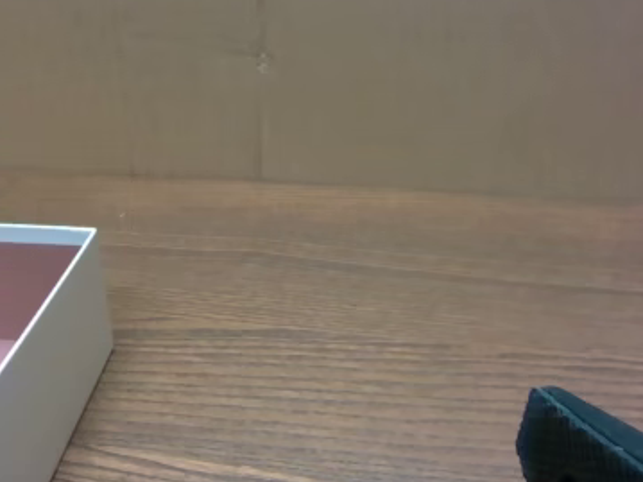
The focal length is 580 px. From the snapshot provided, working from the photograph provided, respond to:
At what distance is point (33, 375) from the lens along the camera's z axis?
10.24 inches

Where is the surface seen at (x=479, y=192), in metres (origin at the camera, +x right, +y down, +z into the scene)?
(0.159, -0.051, 0.626)

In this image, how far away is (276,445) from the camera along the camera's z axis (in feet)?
1.064

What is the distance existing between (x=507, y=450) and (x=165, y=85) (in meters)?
0.454

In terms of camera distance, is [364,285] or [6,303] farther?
[364,285]

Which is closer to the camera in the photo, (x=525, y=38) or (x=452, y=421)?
(x=452, y=421)

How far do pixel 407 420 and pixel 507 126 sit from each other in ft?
1.141

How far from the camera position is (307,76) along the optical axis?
57.3 cm

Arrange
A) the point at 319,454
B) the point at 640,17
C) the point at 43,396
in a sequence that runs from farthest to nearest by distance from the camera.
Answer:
the point at 640,17, the point at 319,454, the point at 43,396

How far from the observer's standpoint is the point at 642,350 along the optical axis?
1.369 ft

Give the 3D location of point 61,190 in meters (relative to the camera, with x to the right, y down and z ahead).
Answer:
(-0.280, -0.053, 0.592)

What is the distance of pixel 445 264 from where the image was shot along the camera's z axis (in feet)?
1.642

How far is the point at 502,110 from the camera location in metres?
0.582

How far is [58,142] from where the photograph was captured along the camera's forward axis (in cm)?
62.2

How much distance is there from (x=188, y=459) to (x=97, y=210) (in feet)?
1.070

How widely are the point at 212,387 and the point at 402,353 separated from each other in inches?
5.00

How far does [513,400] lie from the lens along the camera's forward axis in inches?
14.50

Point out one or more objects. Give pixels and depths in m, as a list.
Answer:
- brown cardboard wall (260, 33): 0.555 m
